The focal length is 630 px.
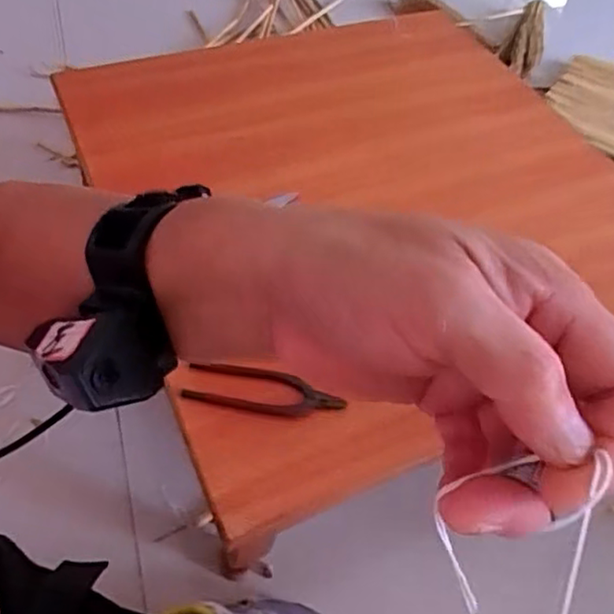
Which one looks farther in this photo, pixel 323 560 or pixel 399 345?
pixel 323 560

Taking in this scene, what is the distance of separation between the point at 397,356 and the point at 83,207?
0.187 metres

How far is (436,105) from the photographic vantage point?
0.977 metres

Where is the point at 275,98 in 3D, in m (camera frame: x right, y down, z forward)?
(-0.052, -0.342, 1.000)

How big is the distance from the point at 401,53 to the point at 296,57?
0.664 ft

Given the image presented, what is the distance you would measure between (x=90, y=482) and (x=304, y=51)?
72.5 cm

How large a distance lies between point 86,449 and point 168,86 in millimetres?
568

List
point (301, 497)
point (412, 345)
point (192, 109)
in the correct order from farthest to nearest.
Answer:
point (192, 109) → point (301, 497) → point (412, 345)

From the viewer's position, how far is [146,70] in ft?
3.211

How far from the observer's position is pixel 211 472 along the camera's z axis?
0.573 metres

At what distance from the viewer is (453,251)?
6.68 inches

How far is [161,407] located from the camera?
77.6 cm

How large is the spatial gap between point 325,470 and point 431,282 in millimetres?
446

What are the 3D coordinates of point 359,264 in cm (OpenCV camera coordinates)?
(1.4, -1.2, 17.3)

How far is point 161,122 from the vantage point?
1016 mm

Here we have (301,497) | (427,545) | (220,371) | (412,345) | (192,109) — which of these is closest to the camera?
(412,345)

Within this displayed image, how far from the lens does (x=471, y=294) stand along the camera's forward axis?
0.538 ft

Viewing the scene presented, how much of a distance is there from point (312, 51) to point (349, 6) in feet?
2.813

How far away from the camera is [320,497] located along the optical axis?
57.1cm

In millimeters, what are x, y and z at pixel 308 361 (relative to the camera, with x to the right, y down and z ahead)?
(0, 19, 221)

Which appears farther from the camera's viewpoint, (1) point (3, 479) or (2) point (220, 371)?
(1) point (3, 479)

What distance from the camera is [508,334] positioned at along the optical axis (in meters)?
0.160

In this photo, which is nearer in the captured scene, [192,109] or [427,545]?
[427,545]
